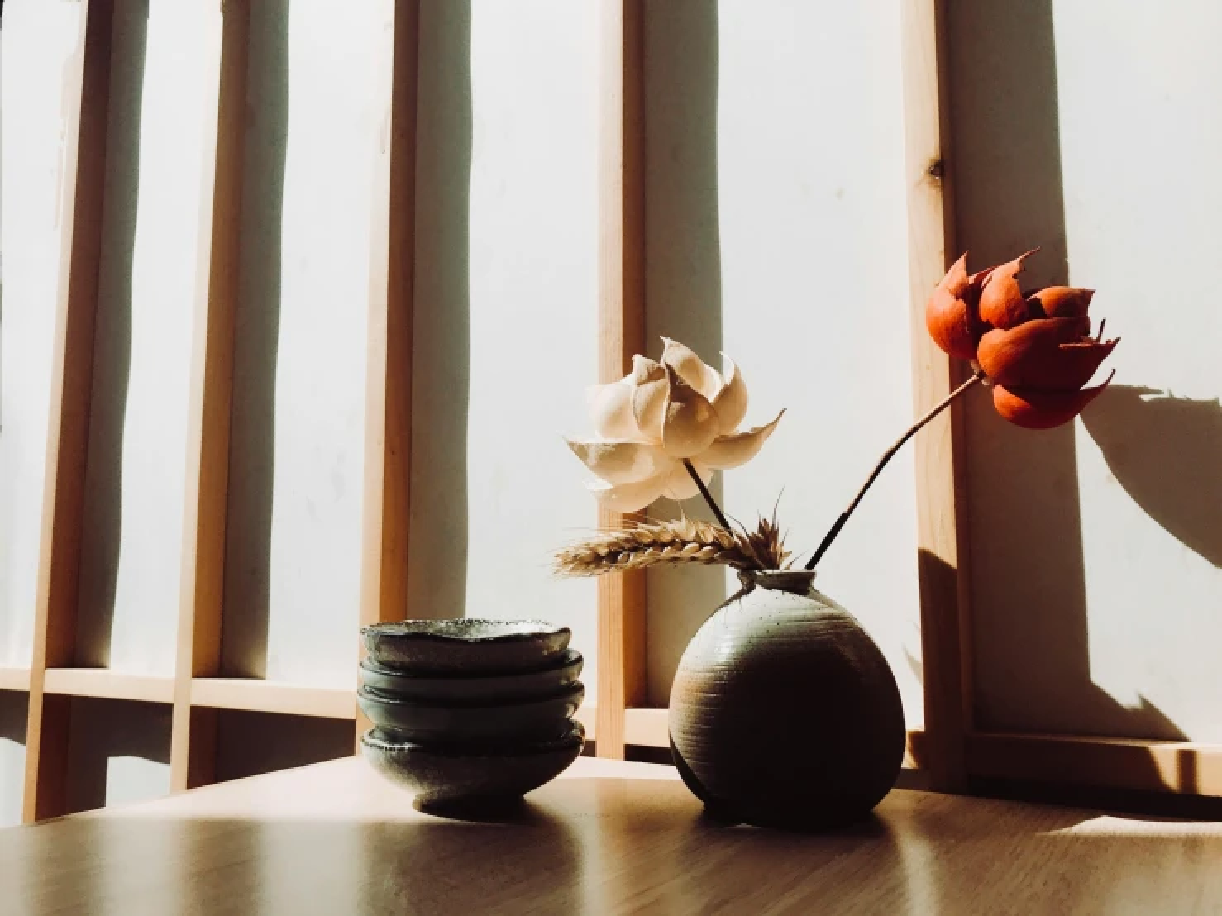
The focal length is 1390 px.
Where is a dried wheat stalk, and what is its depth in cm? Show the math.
Pixel: (670, 548)
Edges: (556, 553), (781, 543)
Apparent size = sqrt((781 - 556)**2 + (553 - 543)**2) = 225 px
Real size ~ 10.8 cm
Distance = focal length * real size / apparent size = 1390 * 10.8 / 225 = 66.7 cm
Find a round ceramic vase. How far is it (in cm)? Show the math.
Pixel: (786, 711)
Edges: (756, 576), (822, 827)
Apparent size = sqrt((822 - 756)**2 + (827 - 576)**2) = 260 px
Real size ~ 11.7 cm
Distance = focal length * real size / apparent size = 1390 * 11.7 / 260 = 62.5 cm
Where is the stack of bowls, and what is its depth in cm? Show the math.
Pixel: (470, 706)
Edges: (358, 701), (576, 710)
Apparent size = sqrt((576 - 358)**2 + (710 - 701)**2) = 218 px
Real size ~ 10.3 cm
Distance = focal length * real size / apparent size = 1390 * 10.3 / 218 = 65.7 cm
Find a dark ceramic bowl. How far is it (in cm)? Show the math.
Pixel: (473, 718)
Edges: (369, 720), (571, 716)
Apparent size = sqrt((571 - 369)**2 + (720 - 716)**2) = 202 px
Real size ~ 9.5 cm
Distance = focal length * real size / apparent size = 1390 * 9.5 / 202 = 65.4 cm
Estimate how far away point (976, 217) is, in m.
0.76
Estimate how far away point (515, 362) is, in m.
0.93
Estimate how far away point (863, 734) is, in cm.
62.4
